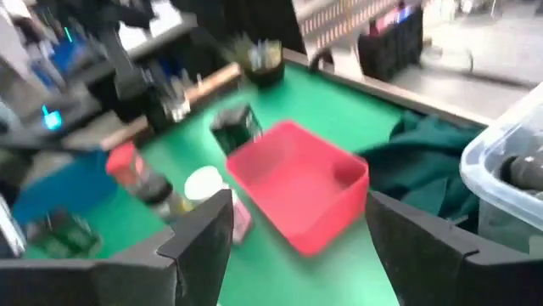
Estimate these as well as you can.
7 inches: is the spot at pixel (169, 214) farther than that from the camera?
yep
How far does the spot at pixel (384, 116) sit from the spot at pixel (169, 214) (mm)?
Roughly 379 millimetres.
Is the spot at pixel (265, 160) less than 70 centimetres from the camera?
yep
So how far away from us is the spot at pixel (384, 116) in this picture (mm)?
Approximately 472 millimetres.
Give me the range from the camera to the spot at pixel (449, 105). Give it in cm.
The spot at pixel (449, 105) sits about 42.0 centimetres away.
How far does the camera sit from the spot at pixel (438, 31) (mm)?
It's 2358 millimetres away.
